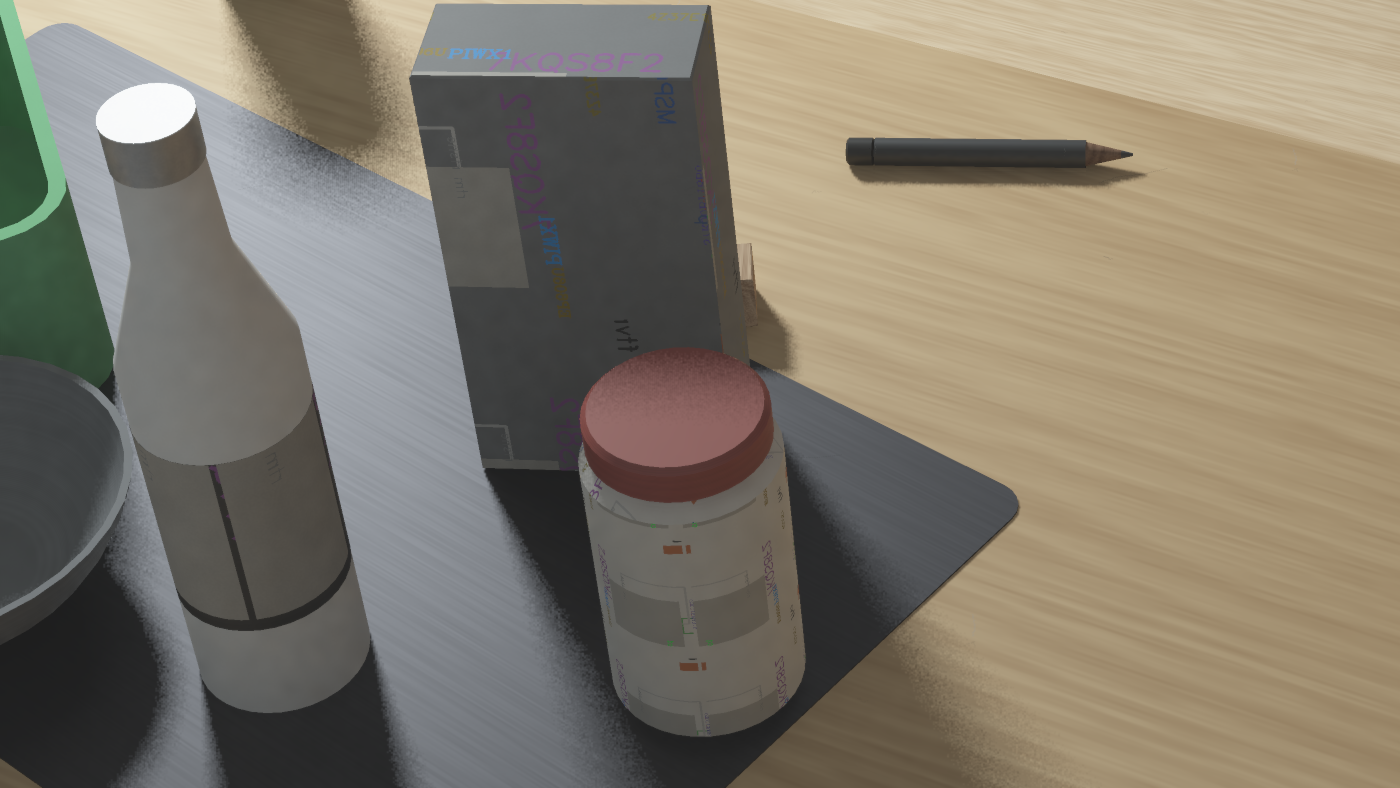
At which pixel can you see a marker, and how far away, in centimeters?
[978, 152], 125.3 centimeters

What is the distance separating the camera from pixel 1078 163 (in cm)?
124.8

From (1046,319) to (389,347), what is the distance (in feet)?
0.82

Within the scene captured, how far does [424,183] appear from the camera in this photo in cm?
128.7

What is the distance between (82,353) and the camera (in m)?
1.19

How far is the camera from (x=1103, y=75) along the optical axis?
7.574ft

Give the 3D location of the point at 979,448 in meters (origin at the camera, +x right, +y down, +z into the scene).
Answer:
(0.101, 0.020, 1.137)

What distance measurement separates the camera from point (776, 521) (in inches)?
39.12

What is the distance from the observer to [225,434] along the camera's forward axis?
98.6 cm

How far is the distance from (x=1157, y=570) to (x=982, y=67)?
304mm

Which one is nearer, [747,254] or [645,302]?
[645,302]

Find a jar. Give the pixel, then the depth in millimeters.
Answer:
(692, 541), 976 millimeters

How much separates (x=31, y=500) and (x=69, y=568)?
0.305 feet

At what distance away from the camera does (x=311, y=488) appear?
102.2 centimetres

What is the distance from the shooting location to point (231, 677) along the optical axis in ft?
3.48

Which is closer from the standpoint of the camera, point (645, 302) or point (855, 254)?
point (645, 302)

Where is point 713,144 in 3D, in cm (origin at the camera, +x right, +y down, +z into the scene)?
(0.5, -8.4, 106.4)

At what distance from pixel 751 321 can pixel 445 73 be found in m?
0.21

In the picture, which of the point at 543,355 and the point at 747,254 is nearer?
the point at 543,355
